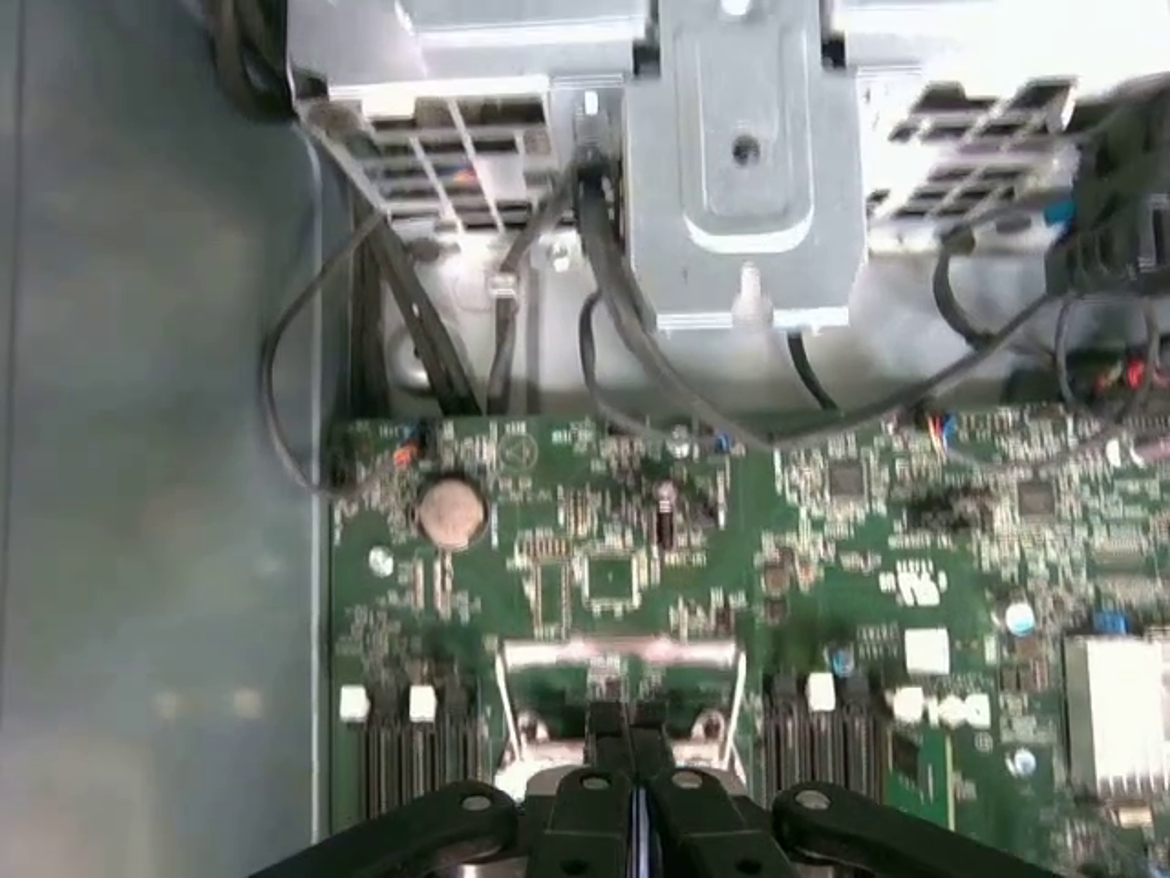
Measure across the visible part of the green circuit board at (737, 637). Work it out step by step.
True size ~ 22.7 cm
Edge pixels: (329, 616), (1065, 654)
Apparent size = sqrt((1065 - 329)**2 + (654 - 616)**2) = 737 px
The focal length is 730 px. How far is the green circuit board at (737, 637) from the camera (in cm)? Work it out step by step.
Depth = focal length * true size / apparent size = 730 * 22.7 / 737 = 22.5 cm
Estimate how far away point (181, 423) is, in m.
0.156
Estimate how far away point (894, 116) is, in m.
0.169
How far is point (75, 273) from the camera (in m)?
0.123
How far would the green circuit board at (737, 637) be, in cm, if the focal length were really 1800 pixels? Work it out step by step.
Depth = focal length * true size / apparent size = 1800 * 22.7 / 737 = 55.4 cm
